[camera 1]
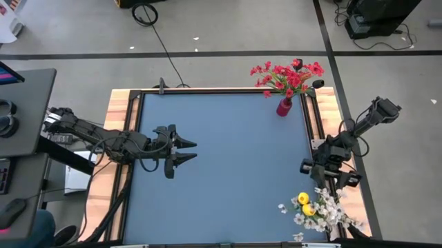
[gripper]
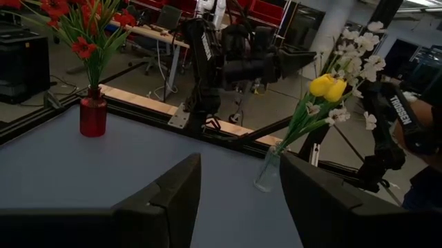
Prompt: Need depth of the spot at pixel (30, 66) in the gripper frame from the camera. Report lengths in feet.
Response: The spot at pixel (30, 66) in the gripper frame is at a depth of 6.5 feet.

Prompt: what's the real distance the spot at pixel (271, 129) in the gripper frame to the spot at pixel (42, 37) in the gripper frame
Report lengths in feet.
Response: The direct distance between the spot at pixel (271, 129) in the gripper frame and the spot at pixel (42, 37) in the gripper frame works out to 7.9 feet.

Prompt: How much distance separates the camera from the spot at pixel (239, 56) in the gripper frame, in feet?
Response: The distance from the camera to the spot at pixel (239, 56) in the gripper frame comes out to 1.7 feet.

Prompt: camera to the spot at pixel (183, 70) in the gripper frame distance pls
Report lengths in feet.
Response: From the lens, the spot at pixel (183, 70) in the gripper frame is about 11.9 feet away.

